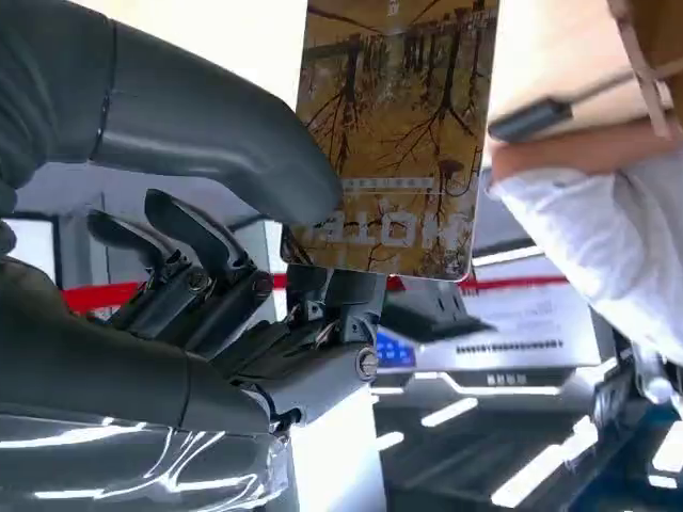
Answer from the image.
Q: How far do you reckon the surface at (561,98) is from the surface at (289,62) in cm? Just the number.
A: 30.2
Q: What depth does the camera see the surface at (673,229) at in cm? Just the number.
A: 55.6
Q: For this photo, is the surface at (289,62) or the surface at (647,190) closer to the camera?
A: surface at (289,62)
Q: If I drew a straight line from the surface at (647,190) to the surface at (647,26), how long would it be in cm? Just the number.
A: 50.0
Q: Checking: how far is the surface at (647,26) from my camera right now in cm? Just the number.
A: 15.2
Q: What depth would a depth sensor at the camera report for the surface at (499,98) in cm? Just the number.
A: 44.9
